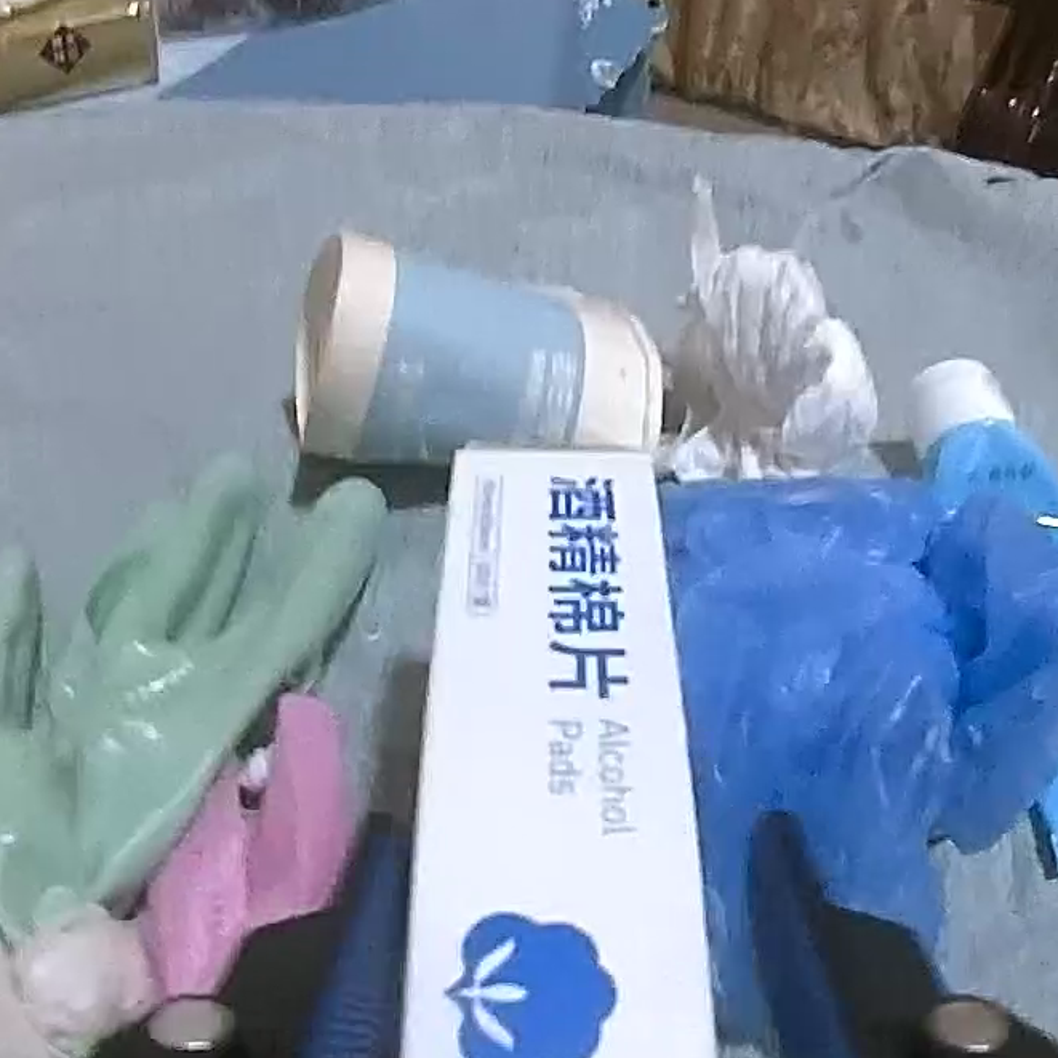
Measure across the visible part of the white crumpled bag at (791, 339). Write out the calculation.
Physical size ≈ 4.0 cm
Opposite edges: (684, 329), (859, 346)
Apparent size = √((859 − 684)² + (346 − 329)²) = 176 px
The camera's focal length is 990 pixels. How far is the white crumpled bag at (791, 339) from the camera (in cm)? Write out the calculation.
Distance = focal length × physical size ÷ apparent size = 990 × 4.0 ÷ 176 = 22.5 cm
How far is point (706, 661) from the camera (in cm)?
14.9
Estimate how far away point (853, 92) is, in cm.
189.7
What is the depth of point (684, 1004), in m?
0.092
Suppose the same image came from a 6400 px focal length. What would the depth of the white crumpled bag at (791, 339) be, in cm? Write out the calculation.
Distance = focal length × physical size ÷ apparent size = 6400 × 4.0 ÷ 176 = 145.5 cm
